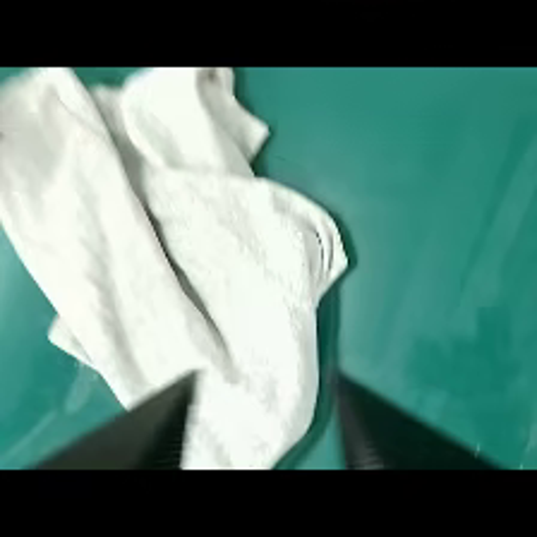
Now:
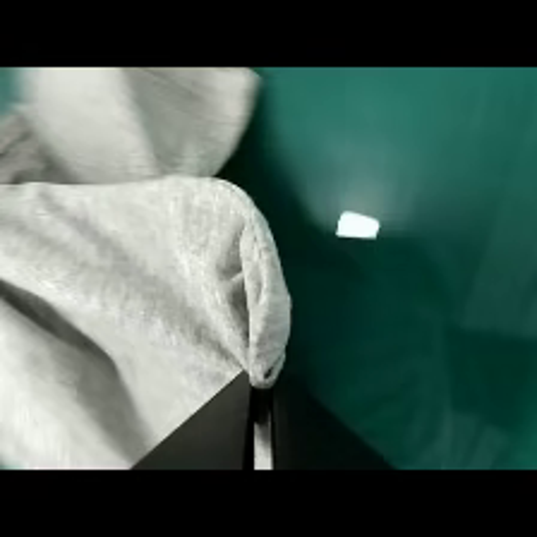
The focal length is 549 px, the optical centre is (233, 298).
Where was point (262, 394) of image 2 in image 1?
on the gripper
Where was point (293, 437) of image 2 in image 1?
on the gripper
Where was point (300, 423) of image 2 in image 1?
on the gripper
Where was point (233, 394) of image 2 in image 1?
on the gripper
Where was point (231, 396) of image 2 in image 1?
on the gripper
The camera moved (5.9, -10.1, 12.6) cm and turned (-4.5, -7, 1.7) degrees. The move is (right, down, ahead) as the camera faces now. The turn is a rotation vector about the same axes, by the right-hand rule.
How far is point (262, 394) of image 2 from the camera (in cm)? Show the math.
Match in image 1: it moves with the camera, so can't triangulate
Depth by eye ≈ 14.9 cm
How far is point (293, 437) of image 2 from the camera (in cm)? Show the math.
Match in image 1: it moves with the camera, so can't triangulate
Depth by eye ≈ 11.8 cm
